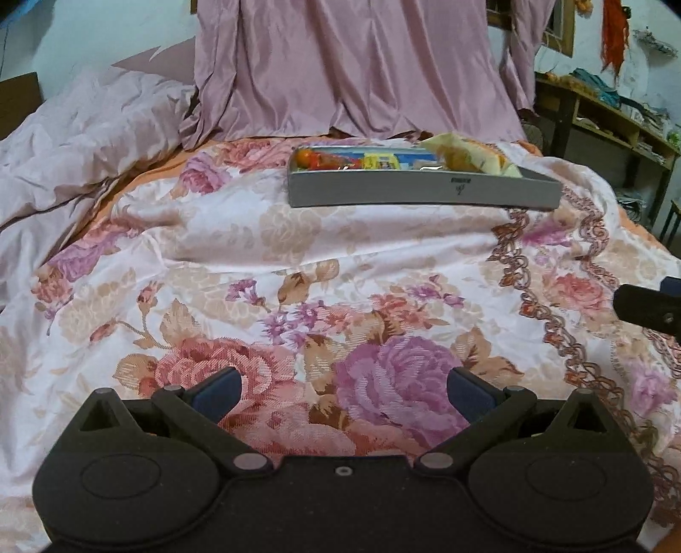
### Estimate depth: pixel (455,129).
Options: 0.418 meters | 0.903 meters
0.903 meters

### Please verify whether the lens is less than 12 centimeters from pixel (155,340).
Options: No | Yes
No

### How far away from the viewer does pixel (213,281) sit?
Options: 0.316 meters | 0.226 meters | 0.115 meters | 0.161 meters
0.316 meters

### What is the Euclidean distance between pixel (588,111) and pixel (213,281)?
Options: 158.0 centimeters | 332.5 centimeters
158.0 centimeters

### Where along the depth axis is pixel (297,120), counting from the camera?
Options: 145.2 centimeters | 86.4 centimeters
86.4 centimeters

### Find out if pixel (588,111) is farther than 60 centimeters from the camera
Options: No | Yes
Yes

